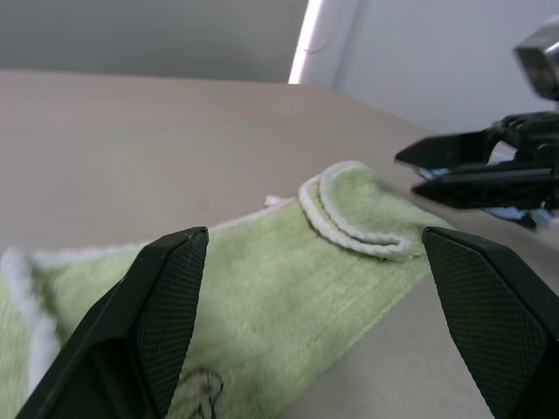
Are the camera and the spot at pixel (336, 330) more than 10 centimeters apart? Return a boolean.
=> True
How far off is the dark printed logo located at (203, 388) from whoever took this picture? (in centimeters)
=> 14.7 centimeters.
Estimate the camera's range to the spot at pixel (309, 347). (in centimeters)
=> 17.8 centimeters.
What is the distance between the dark printed logo located at (203, 388) and the spot at pixel (352, 260), measured point to point? (in centimeters)
=> 13.6 centimeters.
Is distance camera to the spot at pixel (352, 260) smaller than 60 centimeters? Return a boolean.
=> True
Could you estimate how far the spot at pixel (13, 334) is from the camera? (in centimeters)
=> 14.8 centimeters.
Depth estimate for the spot at pixel (490, 365), please. (in centimeters)
=> 7.1 centimeters.
Check the photo: how much farther is the spot at pixel (313, 270) than the spot at pixel (169, 334)? (in centimeters)
=> 15.5 centimeters.
